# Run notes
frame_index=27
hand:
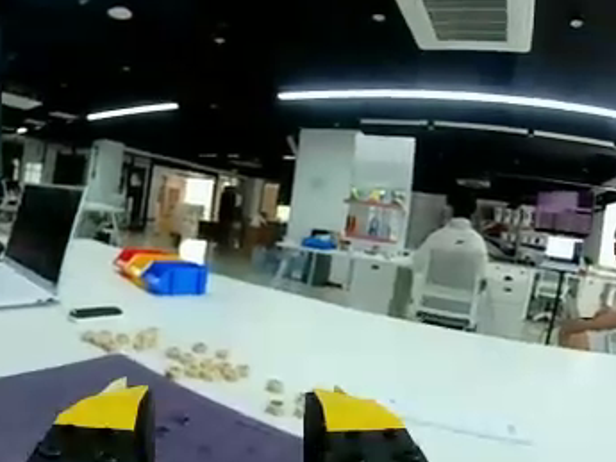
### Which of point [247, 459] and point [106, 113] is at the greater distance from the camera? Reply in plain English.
I'd go with point [106, 113].

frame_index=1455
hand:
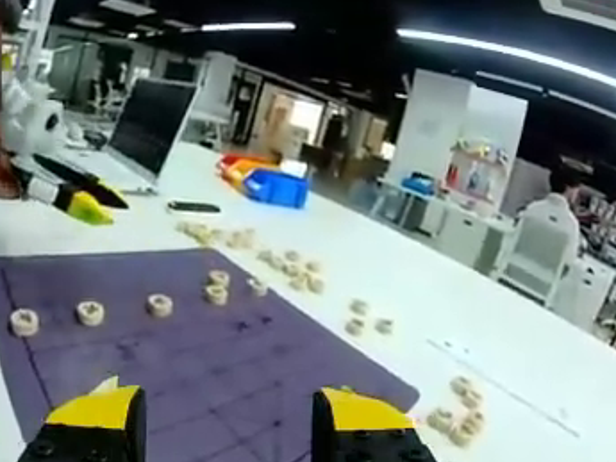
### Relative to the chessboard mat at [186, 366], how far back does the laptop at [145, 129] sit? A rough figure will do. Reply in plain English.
The gap is 0.5 m.

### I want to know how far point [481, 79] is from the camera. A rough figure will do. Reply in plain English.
About 4.8 m from the camera.

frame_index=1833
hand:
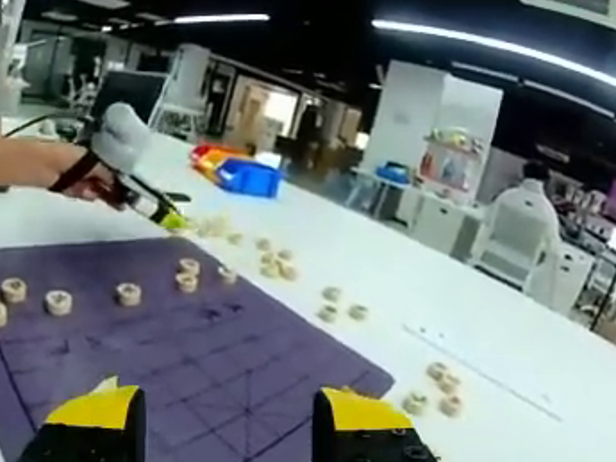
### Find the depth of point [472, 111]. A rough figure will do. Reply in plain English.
Somewhere near 3.8 m.

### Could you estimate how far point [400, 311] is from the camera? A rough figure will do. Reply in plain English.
Depth: 0.6 m.

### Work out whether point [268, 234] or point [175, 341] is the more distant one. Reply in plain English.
Point [268, 234] is further away.

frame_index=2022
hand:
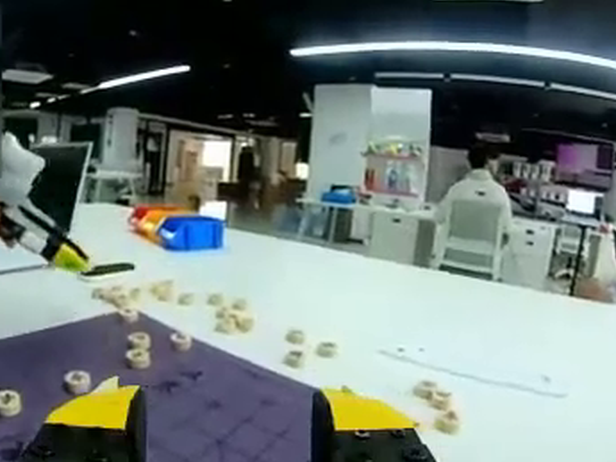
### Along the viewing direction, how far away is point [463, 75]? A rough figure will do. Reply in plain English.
It's 4.7 m away.

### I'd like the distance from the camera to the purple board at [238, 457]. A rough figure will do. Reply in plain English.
About 0.3 m.

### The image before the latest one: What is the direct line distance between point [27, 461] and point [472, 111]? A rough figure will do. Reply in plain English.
Looks like 4.4 m.

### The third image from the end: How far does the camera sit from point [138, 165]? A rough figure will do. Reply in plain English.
That's 0.8 m.

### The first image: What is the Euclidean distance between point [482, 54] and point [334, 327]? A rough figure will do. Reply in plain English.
Roughly 2.9 m.

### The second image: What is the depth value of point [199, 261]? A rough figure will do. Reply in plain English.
0.5 m.

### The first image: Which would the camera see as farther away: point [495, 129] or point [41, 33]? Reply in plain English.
Farther: point [495, 129]

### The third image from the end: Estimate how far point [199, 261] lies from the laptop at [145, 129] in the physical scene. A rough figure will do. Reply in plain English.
It comes to 0.5 m.

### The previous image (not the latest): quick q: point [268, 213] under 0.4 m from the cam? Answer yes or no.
no

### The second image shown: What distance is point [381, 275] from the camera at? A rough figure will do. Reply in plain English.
The camera is 0.7 m from point [381, 275].

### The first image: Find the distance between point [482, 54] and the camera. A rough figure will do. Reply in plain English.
That's 2.8 m.

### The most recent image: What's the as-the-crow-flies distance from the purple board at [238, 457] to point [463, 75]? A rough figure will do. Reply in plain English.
About 5.5 m.

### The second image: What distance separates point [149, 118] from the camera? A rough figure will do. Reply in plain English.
It's roughly 0.9 m from the lens.

